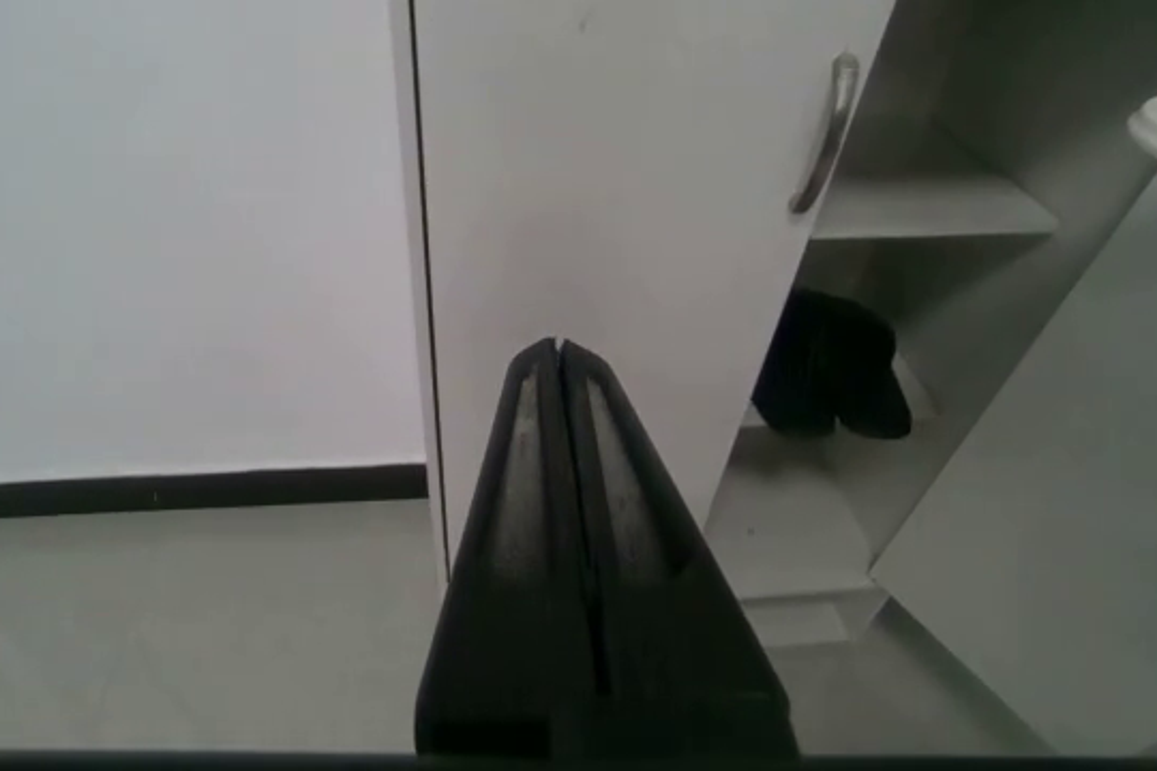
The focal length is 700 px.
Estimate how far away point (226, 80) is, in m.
0.60
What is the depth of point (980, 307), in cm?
62.4
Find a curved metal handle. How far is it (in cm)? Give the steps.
Position in the image: (843, 65)
Edge pixels: (804, 211), (852, 56)
Apparent span = sqrt((852 - 804)^2 + (211 - 56)^2) = 162 px
True span ≈ 8.4 cm
Depth = focal length * true span / apparent span = 700 * 8.4 / 162 = 36.3 cm
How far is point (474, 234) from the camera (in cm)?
39.8
